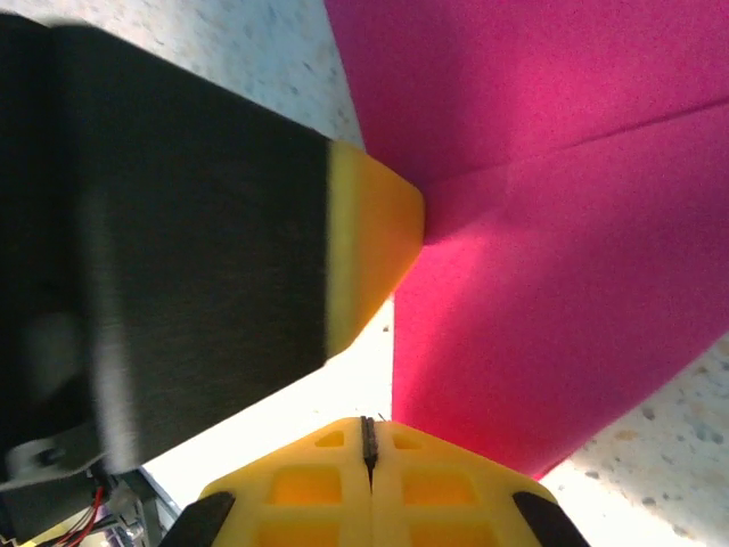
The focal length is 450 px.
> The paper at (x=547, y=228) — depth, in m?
The depth is 0.083 m.
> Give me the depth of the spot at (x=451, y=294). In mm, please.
Roughly 101 mm.
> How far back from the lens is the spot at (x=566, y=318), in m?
0.085 m from the camera.
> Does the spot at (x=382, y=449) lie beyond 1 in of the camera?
Yes.
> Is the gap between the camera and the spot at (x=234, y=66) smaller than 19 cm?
Yes.
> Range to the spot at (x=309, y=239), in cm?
Maybe 6.6 cm.
